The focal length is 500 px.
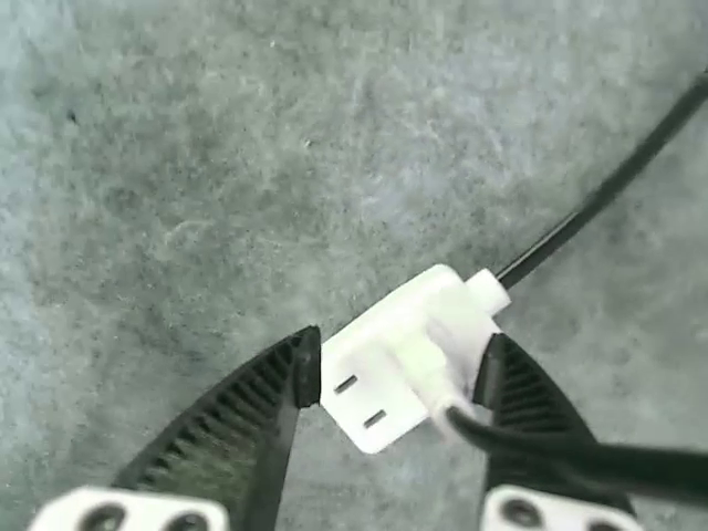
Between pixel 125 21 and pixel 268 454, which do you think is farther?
pixel 125 21

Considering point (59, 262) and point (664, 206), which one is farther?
point (59, 262)

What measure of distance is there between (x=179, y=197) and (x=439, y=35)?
0.09 metres

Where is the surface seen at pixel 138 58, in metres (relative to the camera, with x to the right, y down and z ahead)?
(-0.065, -0.060, 0.145)

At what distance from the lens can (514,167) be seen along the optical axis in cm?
13.8

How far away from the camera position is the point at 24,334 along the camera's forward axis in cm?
16.3

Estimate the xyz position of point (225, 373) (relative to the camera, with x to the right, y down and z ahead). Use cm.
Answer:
(-4.4, 3.4, 15.7)

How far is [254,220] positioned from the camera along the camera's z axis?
5.83 inches

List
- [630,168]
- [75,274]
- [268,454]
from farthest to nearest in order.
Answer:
1. [75,274]
2. [630,168]
3. [268,454]

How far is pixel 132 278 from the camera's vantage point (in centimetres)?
15.6

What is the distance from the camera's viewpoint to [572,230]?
139 mm

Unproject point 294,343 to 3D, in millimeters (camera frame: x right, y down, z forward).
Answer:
(-17, 19, 119)

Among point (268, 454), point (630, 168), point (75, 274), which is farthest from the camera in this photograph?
point (75, 274)

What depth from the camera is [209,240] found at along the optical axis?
151 mm

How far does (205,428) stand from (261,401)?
0.01m

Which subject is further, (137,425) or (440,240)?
(137,425)

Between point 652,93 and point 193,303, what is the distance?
143 millimetres

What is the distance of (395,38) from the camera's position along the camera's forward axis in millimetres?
136

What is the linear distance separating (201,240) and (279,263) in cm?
2.5

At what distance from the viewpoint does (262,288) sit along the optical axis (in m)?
0.15

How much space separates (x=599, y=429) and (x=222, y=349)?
0.12 m

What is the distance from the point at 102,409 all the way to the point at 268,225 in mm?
85

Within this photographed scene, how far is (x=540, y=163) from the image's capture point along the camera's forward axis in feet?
0.45
